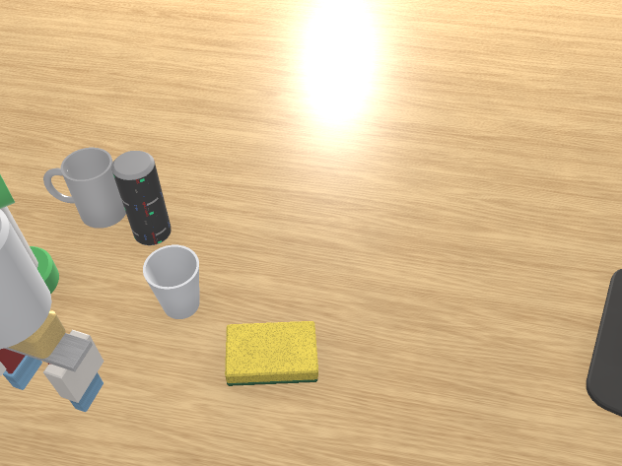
Q: Quick one: depth of the cup at pixel (x=172, y=273) in centimetres? Round it. Number only.
A: 73
Q: How distant is the cup at pixel (x=172, y=273) from the sponge at pixel (x=271, y=354) in centimetres? Round it. Number only.
A: 17
Q: which one closer to camera, point (x=197, y=235) or the sponge at pixel (x=271, y=354)?
A: sponge at pixel (x=271, y=354)
Q: What depth does the camera see the can at pixel (x=142, y=196) at in centimetres? Round it. Number only.
A: 73
Q: Is the mug at pixel (x=93, y=192) farther from the camera than point (x=611, y=396)?
A: yes
